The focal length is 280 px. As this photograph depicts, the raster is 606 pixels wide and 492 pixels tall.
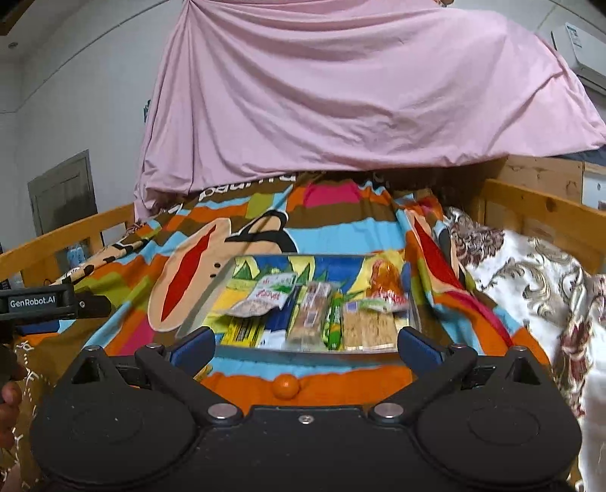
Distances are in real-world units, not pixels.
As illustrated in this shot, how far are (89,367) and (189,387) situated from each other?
40mm

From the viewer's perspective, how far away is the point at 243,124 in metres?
0.85

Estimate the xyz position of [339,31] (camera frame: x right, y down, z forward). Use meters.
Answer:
(0.102, -0.685, 0.641)

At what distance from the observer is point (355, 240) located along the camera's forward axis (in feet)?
1.98

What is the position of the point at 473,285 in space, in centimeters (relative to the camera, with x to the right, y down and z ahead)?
(27.5, 4.3, 40.5)

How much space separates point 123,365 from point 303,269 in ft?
1.65

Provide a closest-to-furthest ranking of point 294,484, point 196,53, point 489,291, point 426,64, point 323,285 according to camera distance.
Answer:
point 294,484 < point 489,291 < point 323,285 < point 426,64 < point 196,53

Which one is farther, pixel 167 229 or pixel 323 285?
pixel 167 229

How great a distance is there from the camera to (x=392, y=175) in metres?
0.76

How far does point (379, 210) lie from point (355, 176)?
164 millimetres

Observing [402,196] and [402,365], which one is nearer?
[402,365]

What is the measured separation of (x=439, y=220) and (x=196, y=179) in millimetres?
803

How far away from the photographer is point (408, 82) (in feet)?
1.95

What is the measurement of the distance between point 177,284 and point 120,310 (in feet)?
0.47

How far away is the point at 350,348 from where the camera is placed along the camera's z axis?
0.36 meters

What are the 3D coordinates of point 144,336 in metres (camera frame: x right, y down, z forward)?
(-0.278, 0.132, 0.418)

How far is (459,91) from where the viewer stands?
1.790ft

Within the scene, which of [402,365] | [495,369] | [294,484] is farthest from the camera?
[402,365]

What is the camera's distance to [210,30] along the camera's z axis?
2.700ft

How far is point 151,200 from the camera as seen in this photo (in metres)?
0.88

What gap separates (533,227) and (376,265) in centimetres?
34.7

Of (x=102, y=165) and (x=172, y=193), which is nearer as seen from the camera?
(x=172, y=193)

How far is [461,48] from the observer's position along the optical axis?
1.631ft
